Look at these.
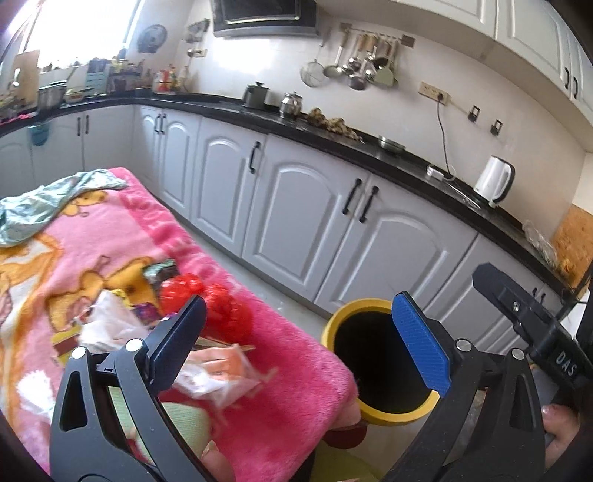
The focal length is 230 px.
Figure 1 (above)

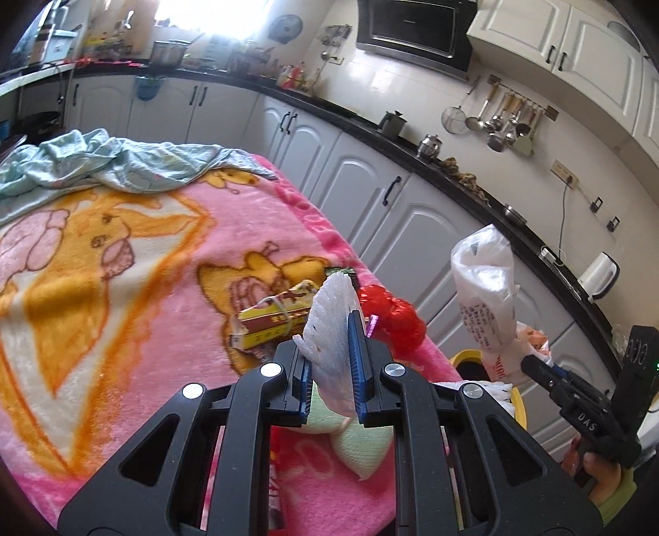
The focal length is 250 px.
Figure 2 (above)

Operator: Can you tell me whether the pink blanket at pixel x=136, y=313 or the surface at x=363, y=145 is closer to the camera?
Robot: The pink blanket at pixel x=136, y=313.
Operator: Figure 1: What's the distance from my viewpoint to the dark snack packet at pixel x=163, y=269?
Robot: Roughly 277 millimetres.
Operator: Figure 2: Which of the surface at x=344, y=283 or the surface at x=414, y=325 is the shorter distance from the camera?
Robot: The surface at x=344, y=283.
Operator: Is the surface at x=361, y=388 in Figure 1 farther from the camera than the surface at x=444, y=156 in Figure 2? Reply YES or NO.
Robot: NO.
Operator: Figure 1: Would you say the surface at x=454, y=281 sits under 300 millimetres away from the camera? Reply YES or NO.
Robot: NO.
